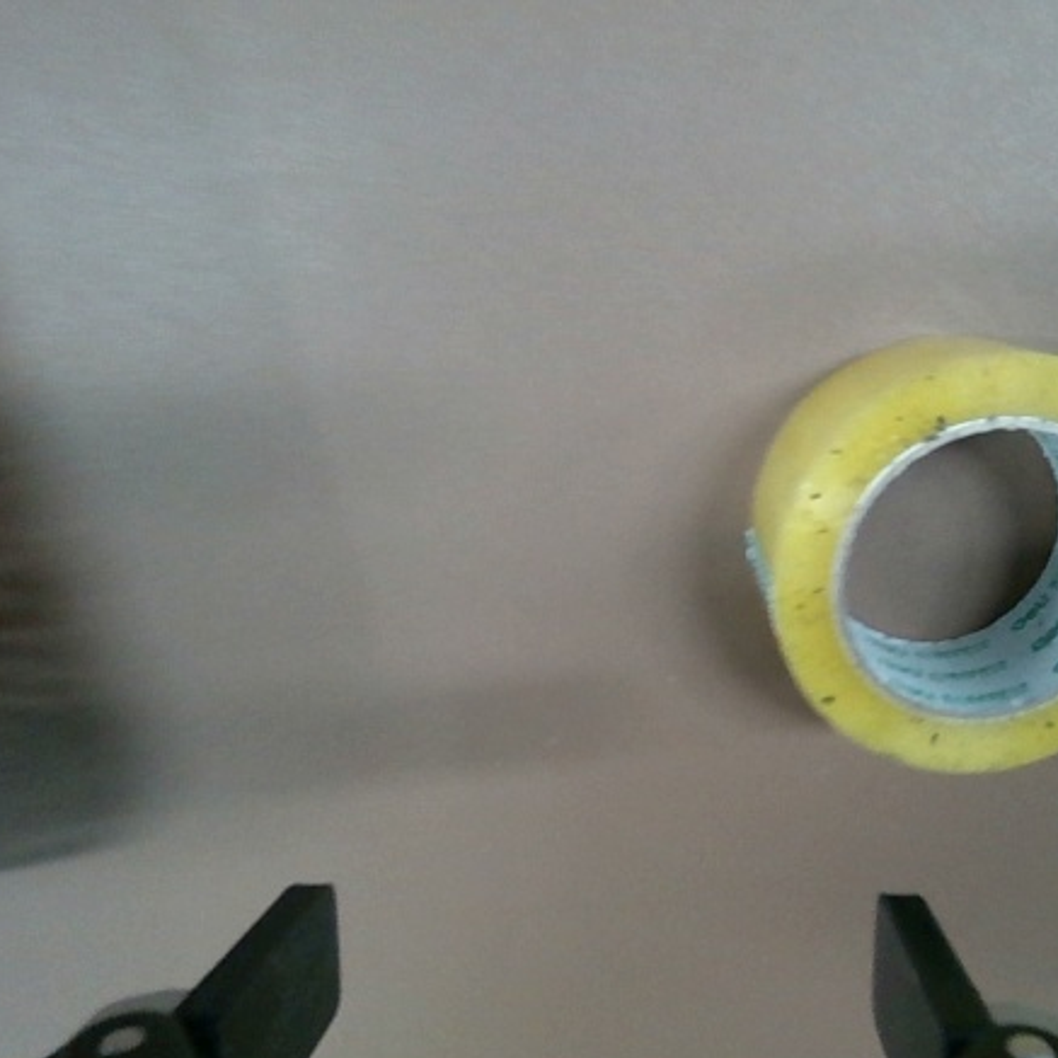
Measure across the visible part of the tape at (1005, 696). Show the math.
Actual size: about 10.9 cm
Edges: (933, 769), (1018, 351)
Size in pixels = sqrt((1018 - 933)^2 + (769 - 351)^2) = 427 px
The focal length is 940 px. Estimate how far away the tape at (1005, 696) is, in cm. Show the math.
Distance = focal length * actual size / size in pixels = 940 * 10.9 / 427 = 24.0 cm
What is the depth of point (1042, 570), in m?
0.283
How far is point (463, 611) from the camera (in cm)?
28.0
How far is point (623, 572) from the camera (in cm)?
27.8
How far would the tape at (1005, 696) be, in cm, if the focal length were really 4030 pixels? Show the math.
Distance = focal length * actual size / size in pixels = 4030 * 10.9 / 427 = 102.9 cm
